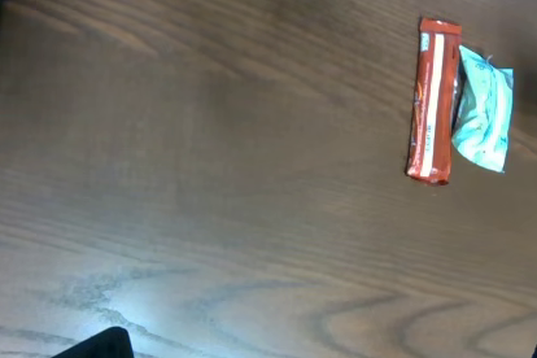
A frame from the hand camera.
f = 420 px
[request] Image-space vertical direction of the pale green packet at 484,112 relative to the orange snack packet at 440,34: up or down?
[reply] Down.
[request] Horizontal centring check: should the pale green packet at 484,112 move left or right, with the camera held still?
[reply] Left.
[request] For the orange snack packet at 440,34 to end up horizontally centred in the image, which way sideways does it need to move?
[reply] Left.
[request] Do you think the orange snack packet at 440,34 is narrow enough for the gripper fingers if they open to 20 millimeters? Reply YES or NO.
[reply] NO.
